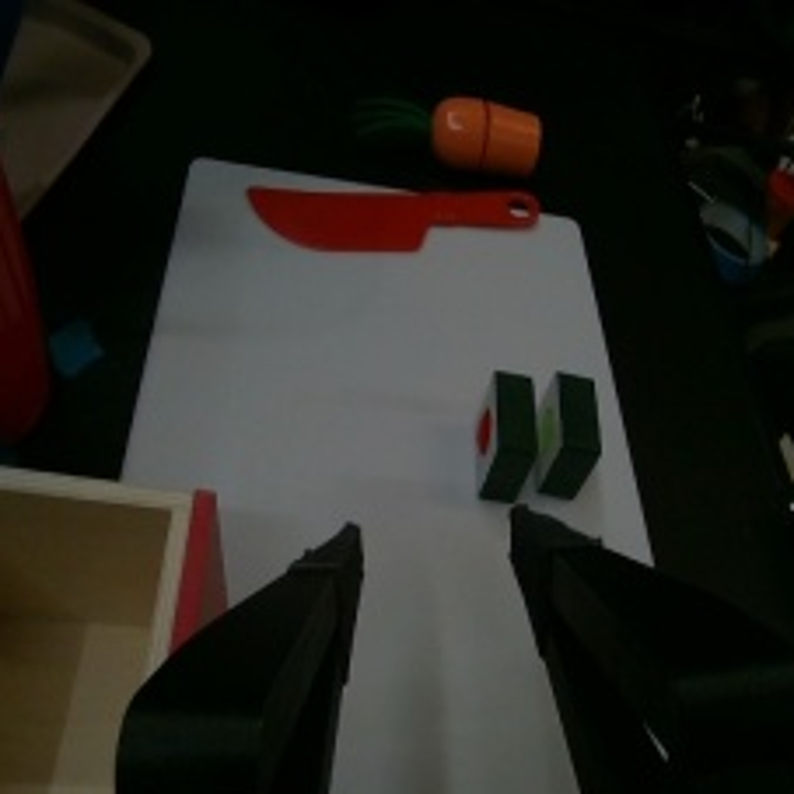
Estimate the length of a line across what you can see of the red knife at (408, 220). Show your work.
Real size ≈ 17.4 cm
Opposite edges: (263, 217), (532, 224)
Size in pixels = sqrt((532 - 263)^2 + (224 - 217)^2) = 269 px
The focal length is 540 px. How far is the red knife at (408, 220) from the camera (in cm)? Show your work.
Depth = focal length * real size / size in pixels = 540 * 17.4 / 269 = 34.9 cm
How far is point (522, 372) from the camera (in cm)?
31.1
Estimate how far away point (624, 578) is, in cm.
9.9
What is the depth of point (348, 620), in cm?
12.9
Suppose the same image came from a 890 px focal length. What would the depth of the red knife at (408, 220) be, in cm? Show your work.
Depth = focal length * real size / size in pixels = 890 * 17.4 / 269 = 57.6 cm
